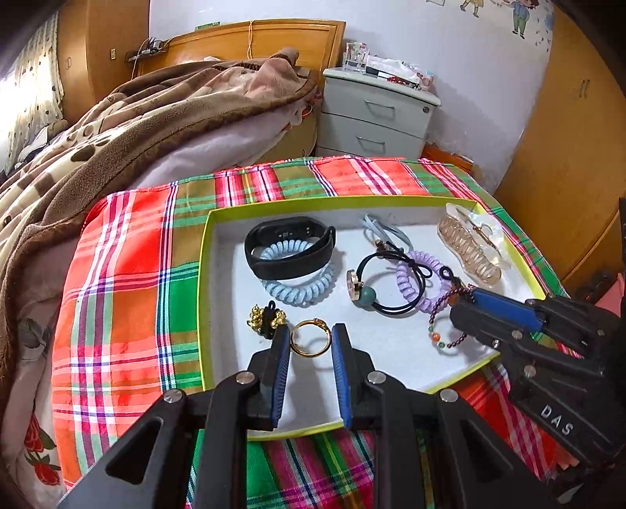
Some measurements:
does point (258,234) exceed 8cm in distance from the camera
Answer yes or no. Yes
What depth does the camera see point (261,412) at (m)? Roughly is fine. 0.07m or so.
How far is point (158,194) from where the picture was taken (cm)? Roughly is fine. I'd estimate 21cm.
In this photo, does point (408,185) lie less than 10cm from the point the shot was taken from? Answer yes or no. No
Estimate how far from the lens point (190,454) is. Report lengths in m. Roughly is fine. It's about 0.05m away.
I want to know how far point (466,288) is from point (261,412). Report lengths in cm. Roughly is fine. About 15cm.
